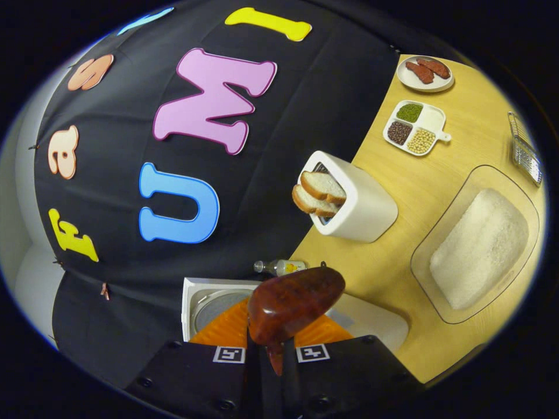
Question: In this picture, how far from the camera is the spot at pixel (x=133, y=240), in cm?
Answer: 52.5

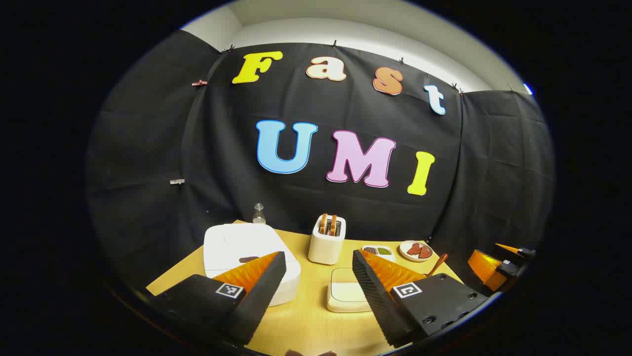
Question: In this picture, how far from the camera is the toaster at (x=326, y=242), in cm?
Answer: 53.0

